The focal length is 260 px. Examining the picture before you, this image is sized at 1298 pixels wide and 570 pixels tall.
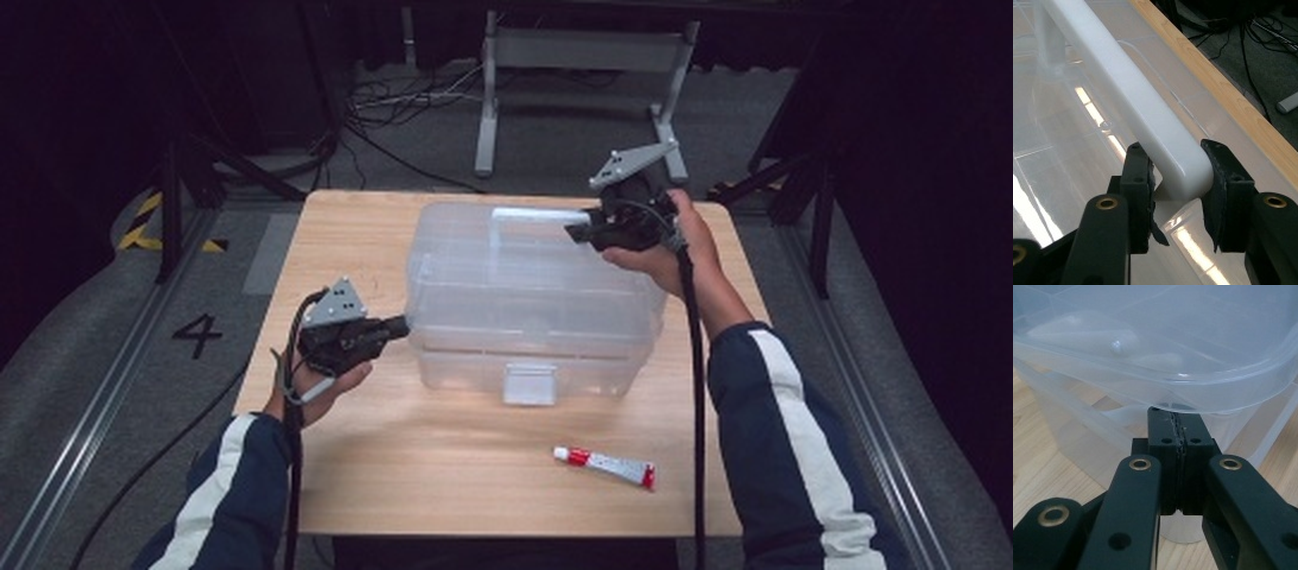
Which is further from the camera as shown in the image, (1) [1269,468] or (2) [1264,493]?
(1) [1269,468]

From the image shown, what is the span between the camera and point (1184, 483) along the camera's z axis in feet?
0.288

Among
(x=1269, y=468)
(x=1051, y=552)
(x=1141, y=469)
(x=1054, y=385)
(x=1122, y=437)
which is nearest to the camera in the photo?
(x=1051, y=552)

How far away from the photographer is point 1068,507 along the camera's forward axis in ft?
0.202

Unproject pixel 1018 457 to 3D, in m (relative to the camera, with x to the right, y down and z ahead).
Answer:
(-0.130, 0.029, 0.241)

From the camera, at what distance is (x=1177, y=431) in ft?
0.318

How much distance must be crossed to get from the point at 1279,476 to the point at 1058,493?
0.194 metres

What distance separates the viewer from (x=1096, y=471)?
217mm

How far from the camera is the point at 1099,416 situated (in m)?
0.144

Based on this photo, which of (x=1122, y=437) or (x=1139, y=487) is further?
(x=1122, y=437)

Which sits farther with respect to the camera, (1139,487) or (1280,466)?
(1280,466)

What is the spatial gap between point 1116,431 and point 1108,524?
0.282ft

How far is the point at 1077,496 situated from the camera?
215mm

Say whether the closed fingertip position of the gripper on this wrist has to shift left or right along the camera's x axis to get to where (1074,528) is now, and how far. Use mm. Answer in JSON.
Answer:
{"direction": "left", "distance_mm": 26}

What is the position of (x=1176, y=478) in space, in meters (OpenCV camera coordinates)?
(0.007, 0.017, 0.088)

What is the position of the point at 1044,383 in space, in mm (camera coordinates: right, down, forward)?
(-75, -30, 172)

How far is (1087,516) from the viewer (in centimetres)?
6.6

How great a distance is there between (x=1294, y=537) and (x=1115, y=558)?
3.5 cm

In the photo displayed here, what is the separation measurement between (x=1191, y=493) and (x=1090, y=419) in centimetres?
7.9

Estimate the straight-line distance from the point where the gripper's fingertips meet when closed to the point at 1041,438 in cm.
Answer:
19.1

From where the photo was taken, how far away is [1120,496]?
0.208 feet

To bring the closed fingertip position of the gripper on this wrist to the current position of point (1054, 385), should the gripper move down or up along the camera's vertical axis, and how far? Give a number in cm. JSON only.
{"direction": "up", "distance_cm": 3.0}

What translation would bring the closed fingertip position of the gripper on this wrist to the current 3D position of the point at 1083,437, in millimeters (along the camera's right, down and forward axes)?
(-65, 6, 92)

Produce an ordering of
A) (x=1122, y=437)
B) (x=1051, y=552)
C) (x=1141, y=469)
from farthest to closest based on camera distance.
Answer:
(x=1122, y=437), (x=1141, y=469), (x=1051, y=552)

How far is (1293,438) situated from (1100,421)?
208 mm

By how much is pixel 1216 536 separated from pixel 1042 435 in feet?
0.754

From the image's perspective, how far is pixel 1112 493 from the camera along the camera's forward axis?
0.065 meters
